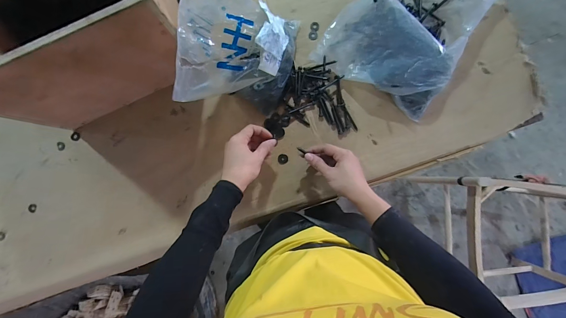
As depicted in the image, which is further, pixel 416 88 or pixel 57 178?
pixel 57 178

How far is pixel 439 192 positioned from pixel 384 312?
1308mm

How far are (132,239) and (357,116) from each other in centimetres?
53.1

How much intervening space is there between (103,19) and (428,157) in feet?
1.96

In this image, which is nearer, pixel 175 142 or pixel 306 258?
pixel 306 258

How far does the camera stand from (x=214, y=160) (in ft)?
1.85

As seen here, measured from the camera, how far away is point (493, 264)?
1.31 meters

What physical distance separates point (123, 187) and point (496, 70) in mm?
816

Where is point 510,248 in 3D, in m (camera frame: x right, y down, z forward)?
(1.072, 0.423, 1.262)

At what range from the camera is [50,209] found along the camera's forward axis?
57.0 centimetres

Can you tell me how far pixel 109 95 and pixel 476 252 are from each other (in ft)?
3.73

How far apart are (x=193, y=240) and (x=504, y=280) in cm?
154.2

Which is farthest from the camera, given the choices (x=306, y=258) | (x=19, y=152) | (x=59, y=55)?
(x=19, y=152)

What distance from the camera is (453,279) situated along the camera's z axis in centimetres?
34.7

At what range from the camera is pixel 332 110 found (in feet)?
1.84

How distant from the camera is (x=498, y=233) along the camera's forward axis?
1.30 m

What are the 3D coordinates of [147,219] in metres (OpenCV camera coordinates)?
(-0.281, 0.125, 0.553)

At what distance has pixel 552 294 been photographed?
0.86m

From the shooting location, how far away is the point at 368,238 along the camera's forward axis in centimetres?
39.9

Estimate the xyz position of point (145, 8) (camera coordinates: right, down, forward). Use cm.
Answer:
(-18.2, -20.0, 35.6)

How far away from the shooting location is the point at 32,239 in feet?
1.85

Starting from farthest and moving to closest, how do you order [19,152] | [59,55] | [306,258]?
1. [19,152]
2. [59,55]
3. [306,258]

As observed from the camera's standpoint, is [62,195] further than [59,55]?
Yes
